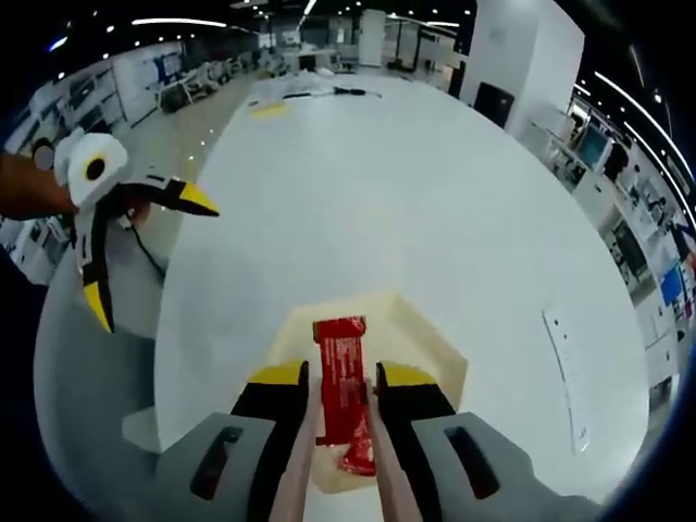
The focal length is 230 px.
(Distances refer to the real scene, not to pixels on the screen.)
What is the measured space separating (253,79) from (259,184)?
6439 mm

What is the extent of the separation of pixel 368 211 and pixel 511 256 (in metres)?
0.269

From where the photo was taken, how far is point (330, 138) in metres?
0.516

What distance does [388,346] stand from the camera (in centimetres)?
23.9

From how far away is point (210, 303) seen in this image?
0.859ft

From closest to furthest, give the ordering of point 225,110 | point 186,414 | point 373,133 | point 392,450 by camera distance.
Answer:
1. point 392,450
2. point 186,414
3. point 373,133
4. point 225,110

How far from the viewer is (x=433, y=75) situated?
3936mm

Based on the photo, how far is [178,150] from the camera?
2.327m

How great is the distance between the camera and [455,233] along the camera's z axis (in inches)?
13.82

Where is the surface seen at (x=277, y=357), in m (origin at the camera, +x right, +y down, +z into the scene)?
(-0.068, 0.096, 0.214)

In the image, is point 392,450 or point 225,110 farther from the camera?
point 225,110

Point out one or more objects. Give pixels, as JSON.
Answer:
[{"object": "red packet", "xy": [342, 376]}]

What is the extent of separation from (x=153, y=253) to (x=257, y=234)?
179mm

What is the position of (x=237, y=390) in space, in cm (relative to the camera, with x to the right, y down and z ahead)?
(-11.8, 14.1, 20.6)

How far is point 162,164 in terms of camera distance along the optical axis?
213.3 cm

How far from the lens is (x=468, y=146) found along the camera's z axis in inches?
22.47

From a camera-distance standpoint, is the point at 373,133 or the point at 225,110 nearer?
the point at 373,133

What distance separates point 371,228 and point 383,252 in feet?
0.154
